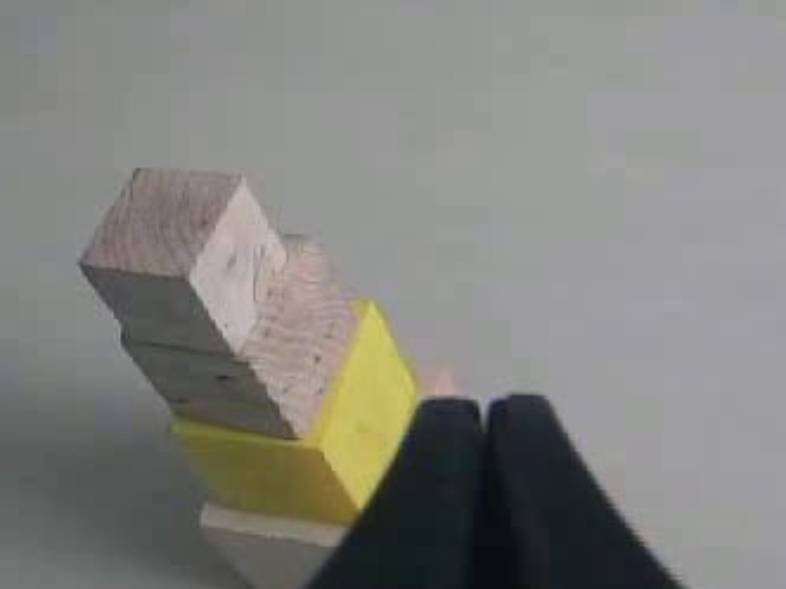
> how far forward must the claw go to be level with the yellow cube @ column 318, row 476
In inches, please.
9.2in
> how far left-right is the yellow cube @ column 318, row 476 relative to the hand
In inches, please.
left by 2.0in
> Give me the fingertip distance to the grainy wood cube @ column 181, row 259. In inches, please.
8.8in
